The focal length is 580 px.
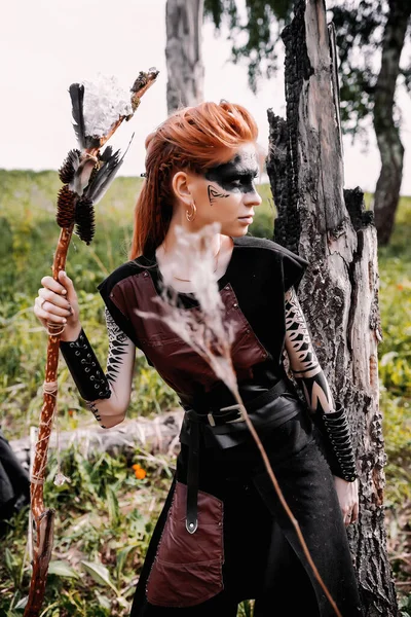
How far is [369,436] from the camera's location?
92.4 inches

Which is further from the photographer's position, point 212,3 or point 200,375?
point 212,3

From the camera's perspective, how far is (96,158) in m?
1.62

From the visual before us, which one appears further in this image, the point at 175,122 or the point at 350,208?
the point at 350,208

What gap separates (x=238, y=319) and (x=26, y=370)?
3545 millimetres

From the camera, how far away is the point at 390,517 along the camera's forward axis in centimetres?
324

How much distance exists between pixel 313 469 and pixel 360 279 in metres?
0.77

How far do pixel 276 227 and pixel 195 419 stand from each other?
89 centimetres

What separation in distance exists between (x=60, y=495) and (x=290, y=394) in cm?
207

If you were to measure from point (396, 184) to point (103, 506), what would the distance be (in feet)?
29.1

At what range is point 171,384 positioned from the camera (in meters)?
1.94

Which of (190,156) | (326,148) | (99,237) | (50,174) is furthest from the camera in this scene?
(50,174)

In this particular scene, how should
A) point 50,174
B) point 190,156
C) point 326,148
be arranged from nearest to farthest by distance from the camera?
point 190,156
point 326,148
point 50,174

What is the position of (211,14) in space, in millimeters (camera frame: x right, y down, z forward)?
(96, -5005, 9969)

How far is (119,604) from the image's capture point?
270 centimetres

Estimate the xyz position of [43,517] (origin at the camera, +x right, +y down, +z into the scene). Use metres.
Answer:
(-0.49, 0.63, 1.77)

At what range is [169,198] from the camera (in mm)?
1891

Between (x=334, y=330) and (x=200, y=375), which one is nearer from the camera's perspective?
(x=200, y=375)

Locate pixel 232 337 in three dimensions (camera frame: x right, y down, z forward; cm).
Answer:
(8, 8, 163)

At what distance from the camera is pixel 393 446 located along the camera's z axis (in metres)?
3.73

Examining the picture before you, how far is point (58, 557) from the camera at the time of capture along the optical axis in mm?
3059

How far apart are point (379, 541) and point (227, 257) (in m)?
1.38

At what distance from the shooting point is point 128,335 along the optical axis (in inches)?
75.5
